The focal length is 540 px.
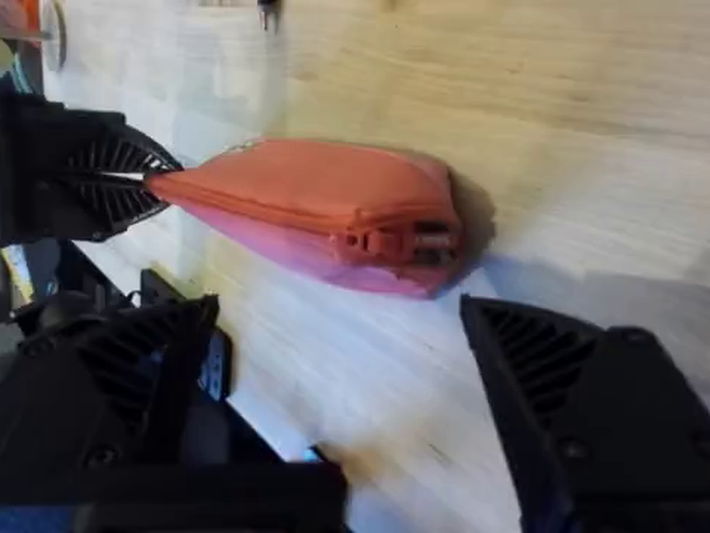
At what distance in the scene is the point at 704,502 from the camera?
3.88 inches

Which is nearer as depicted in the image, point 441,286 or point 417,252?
point 417,252

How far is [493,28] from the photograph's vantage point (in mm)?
268

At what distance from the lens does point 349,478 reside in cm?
40.8

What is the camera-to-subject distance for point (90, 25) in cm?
67.3

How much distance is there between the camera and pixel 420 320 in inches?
13.09

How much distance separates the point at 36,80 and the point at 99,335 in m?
0.949

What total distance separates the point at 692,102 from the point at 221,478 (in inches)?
8.57

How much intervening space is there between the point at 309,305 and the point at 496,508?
0.187 metres

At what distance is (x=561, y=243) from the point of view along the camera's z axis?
26.0cm

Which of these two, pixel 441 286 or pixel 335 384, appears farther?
pixel 335 384

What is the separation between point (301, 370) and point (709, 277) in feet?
0.966

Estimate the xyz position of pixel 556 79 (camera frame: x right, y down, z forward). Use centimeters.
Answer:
(9.2, -8.6, 24.9)

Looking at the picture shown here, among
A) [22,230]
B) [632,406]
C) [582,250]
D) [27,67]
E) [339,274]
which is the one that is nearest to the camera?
[632,406]

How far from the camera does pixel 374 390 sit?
373 mm

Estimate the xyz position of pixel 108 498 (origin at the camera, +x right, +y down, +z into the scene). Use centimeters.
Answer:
(-4.3, 4.1, 9.4)

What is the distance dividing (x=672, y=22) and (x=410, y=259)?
0.142 meters

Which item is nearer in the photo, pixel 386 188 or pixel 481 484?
pixel 386 188

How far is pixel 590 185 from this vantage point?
24.6cm

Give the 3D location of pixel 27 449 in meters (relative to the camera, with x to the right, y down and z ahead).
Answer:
(-0.066, 0.037, 0.107)

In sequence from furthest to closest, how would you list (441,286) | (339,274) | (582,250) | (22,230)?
(22,230) > (441,286) > (339,274) > (582,250)

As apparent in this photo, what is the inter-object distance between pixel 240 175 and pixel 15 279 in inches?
75.35

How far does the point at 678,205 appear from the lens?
0.727 feet
